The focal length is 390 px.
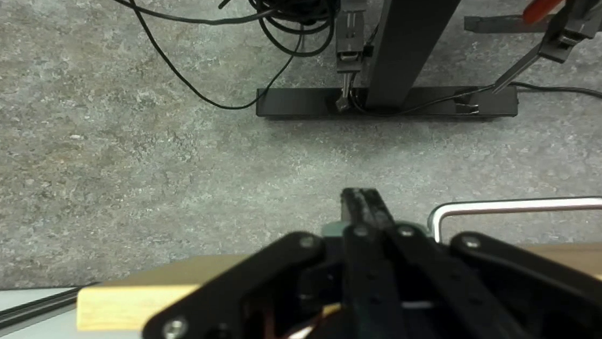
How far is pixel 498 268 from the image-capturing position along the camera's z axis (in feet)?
0.369

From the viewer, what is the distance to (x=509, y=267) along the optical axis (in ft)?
0.362

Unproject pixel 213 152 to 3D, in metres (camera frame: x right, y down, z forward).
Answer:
(-0.243, -0.048, 1.079)

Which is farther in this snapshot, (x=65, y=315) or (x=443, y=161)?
(x=443, y=161)

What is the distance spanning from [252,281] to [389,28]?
485mm

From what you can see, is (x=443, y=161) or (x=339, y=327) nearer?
(x=339, y=327)

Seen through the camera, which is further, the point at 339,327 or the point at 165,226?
the point at 165,226

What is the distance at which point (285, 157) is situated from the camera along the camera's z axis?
3.427ft

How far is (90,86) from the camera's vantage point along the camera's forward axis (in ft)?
3.801

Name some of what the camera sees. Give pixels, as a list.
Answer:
- squared-off metal handle (523,206)

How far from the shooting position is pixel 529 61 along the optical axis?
1.240 feet

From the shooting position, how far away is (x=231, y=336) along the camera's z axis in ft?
0.285

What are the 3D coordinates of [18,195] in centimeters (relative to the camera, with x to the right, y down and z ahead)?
(-84.2, 7.8, 114.2)

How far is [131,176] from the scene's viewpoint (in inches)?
43.54

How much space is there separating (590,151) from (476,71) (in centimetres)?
31.8

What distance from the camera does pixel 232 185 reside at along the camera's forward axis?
105.7 cm

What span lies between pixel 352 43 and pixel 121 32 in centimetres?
107.9

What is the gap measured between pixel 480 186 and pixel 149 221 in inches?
34.15
